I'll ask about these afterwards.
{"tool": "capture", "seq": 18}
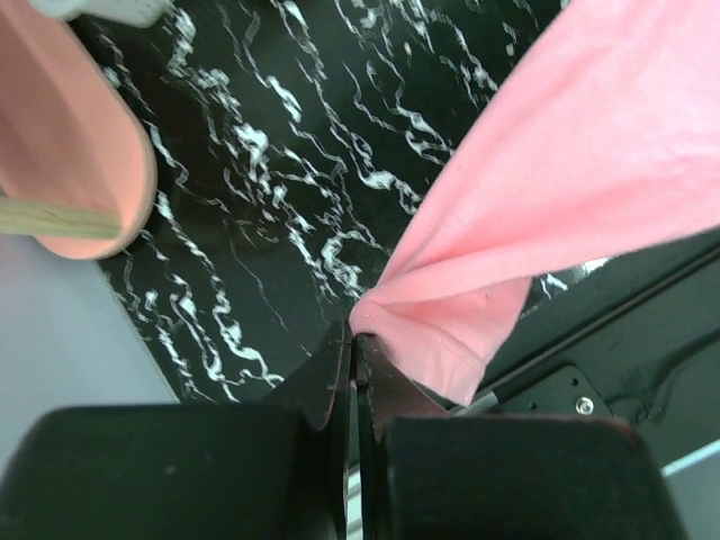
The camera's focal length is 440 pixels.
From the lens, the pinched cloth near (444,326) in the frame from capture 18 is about one hundred sixty-two millimetres away.
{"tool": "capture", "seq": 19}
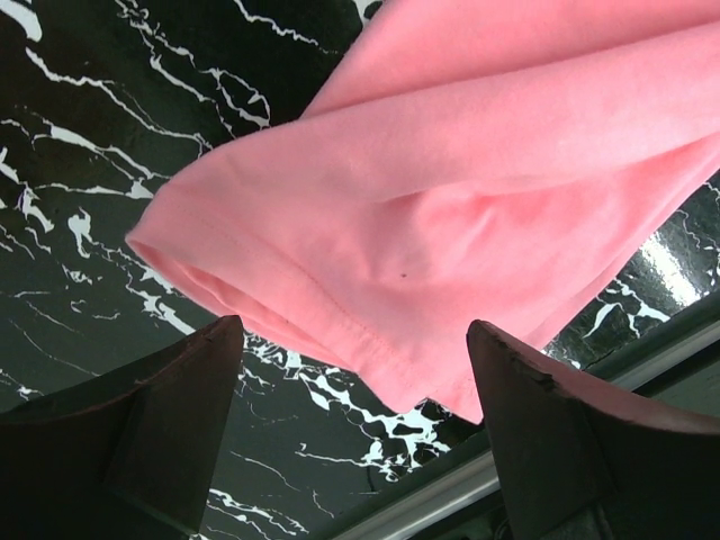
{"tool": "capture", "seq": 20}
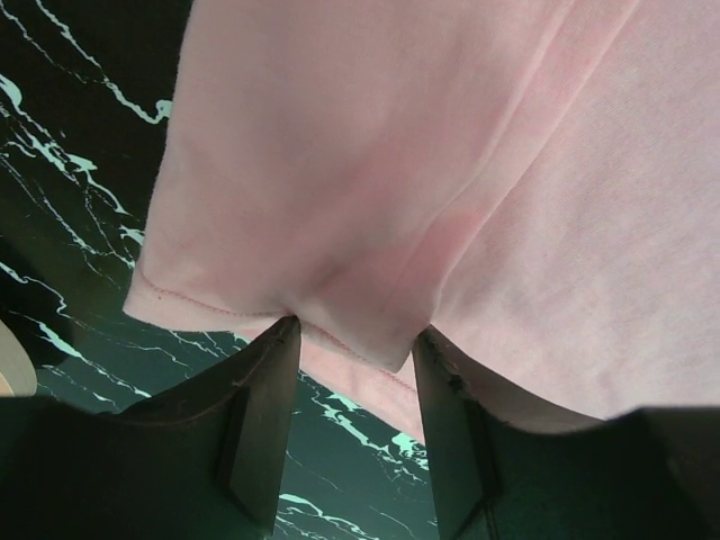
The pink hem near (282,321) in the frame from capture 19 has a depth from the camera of one hundred ninety-nine millimetres.
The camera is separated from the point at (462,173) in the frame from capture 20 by one hundred seventeen millimetres.
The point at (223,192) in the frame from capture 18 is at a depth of four hundred fifty-five millimetres.
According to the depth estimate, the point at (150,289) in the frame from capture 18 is four hundred eighty-two millimetres from the camera.
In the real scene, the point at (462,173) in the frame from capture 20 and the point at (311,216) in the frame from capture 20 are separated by forty-seven millimetres, point to point.
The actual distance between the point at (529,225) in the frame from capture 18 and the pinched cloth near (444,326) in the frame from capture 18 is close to sixty-three millimetres.
